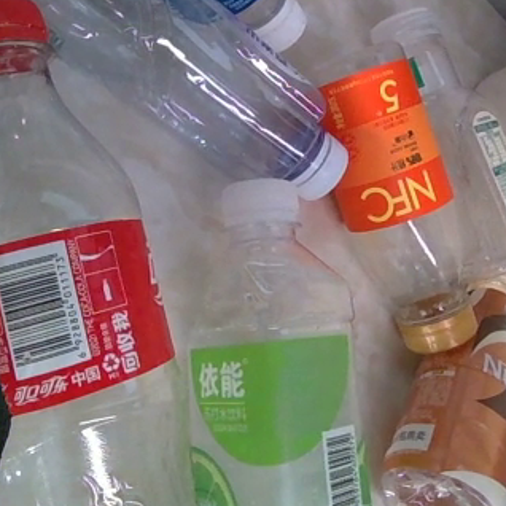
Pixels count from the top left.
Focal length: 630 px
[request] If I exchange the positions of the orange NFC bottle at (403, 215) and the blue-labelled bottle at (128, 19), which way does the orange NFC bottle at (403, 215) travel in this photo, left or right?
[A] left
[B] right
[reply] A
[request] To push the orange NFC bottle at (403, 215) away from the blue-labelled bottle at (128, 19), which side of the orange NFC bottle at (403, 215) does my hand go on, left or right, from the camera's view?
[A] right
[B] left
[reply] B
